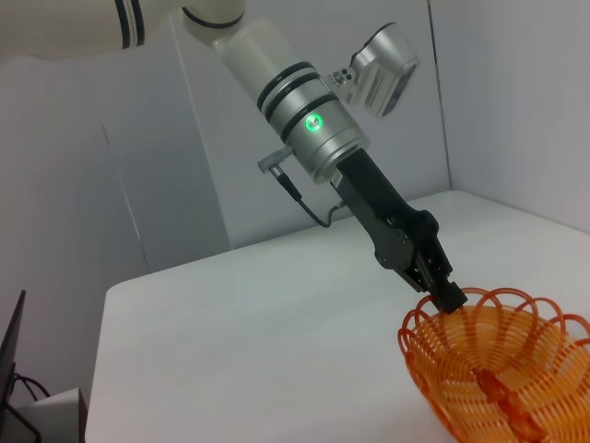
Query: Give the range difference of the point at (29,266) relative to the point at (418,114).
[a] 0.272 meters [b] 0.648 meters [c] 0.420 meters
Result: [a]
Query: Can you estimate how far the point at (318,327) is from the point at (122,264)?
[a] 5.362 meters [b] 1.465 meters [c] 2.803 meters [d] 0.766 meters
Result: [d]
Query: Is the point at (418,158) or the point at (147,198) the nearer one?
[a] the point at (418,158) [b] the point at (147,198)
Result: [a]
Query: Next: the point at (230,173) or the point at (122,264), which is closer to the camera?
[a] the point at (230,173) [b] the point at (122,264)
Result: [a]
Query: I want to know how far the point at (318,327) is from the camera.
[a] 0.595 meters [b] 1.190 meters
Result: [a]
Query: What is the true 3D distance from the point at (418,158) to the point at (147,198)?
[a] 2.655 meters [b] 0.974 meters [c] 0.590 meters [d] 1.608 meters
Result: [c]
